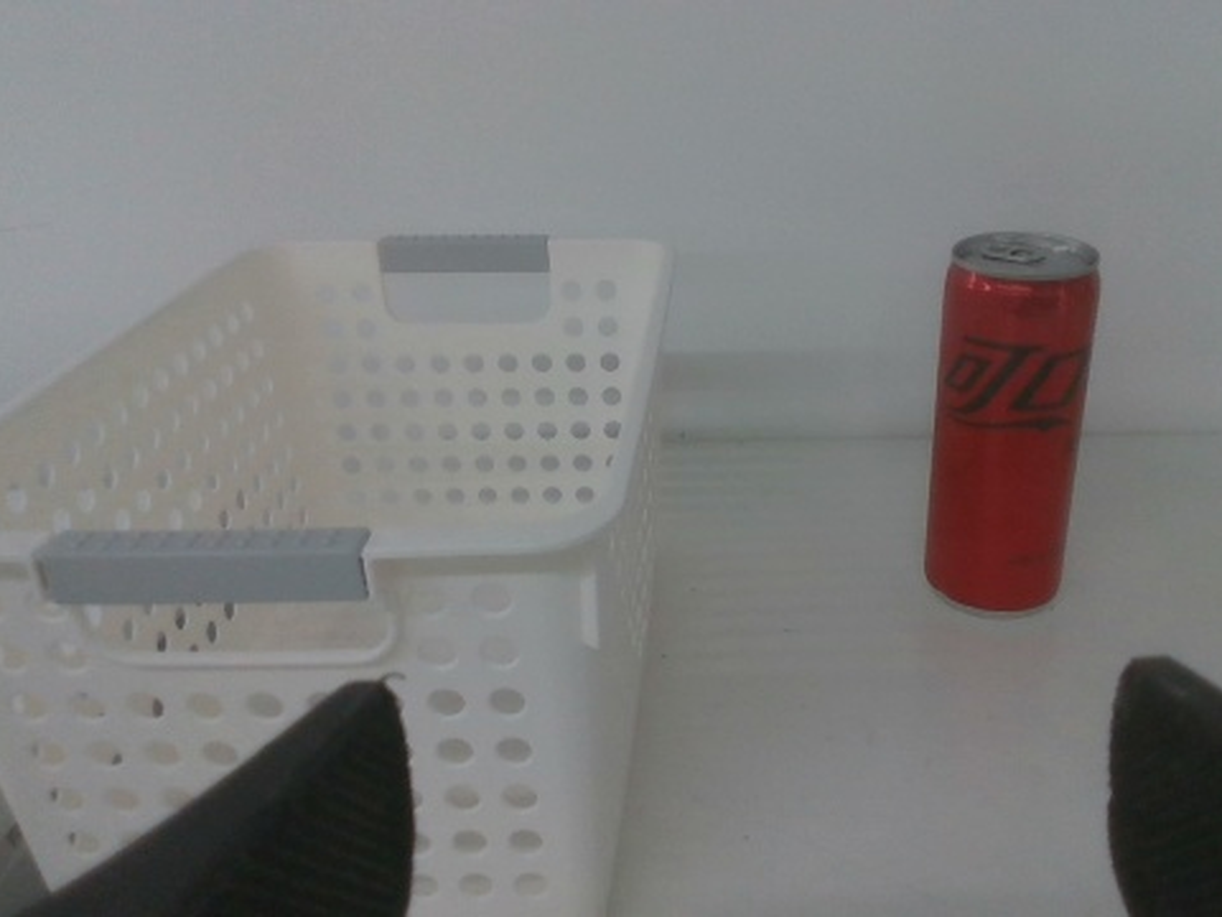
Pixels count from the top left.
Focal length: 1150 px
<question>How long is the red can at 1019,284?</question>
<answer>14.9 centimetres</answer>
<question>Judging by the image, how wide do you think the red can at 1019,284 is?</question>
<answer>5.4 centimetres</answer>
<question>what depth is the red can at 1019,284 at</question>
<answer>40.2 centimetres</answer>
